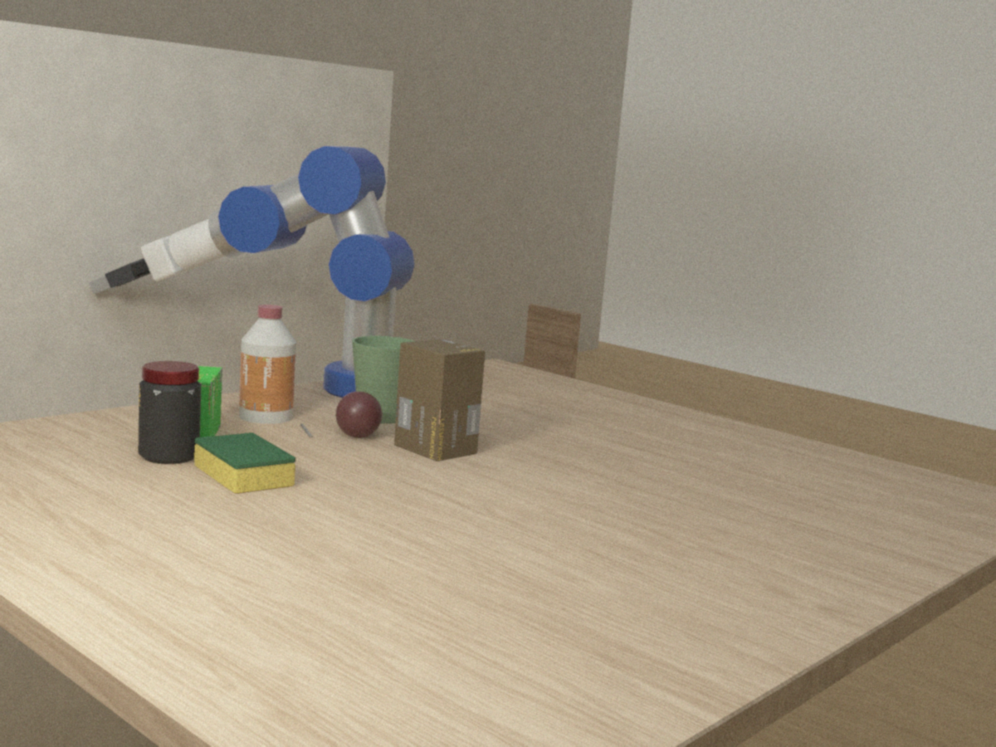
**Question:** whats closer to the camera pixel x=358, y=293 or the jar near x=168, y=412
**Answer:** The jar near x=168, y=412.

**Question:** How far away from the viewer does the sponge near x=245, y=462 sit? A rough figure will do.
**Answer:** 114 centimeters.

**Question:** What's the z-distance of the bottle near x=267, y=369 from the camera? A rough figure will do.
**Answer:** 140 centimeters.

